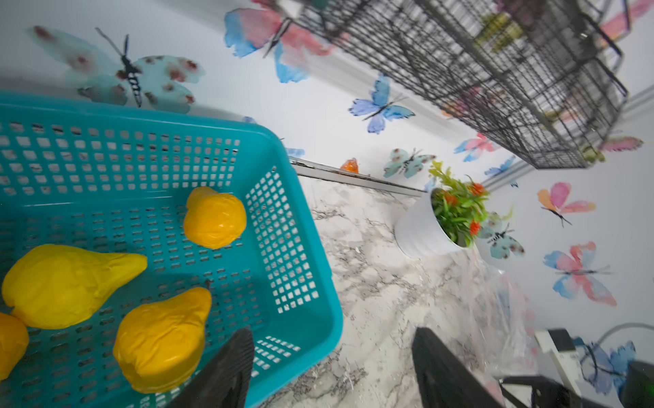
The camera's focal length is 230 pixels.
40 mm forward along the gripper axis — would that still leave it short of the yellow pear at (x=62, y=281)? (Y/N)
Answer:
Y.
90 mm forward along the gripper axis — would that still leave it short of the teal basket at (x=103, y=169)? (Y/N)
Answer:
Y.
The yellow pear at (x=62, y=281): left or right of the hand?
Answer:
Left.
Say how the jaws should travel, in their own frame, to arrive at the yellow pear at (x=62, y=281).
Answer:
Left: 210 mm, down: 41 mm, forward: 74 mm.
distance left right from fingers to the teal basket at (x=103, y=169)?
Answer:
Left: 230 mm.
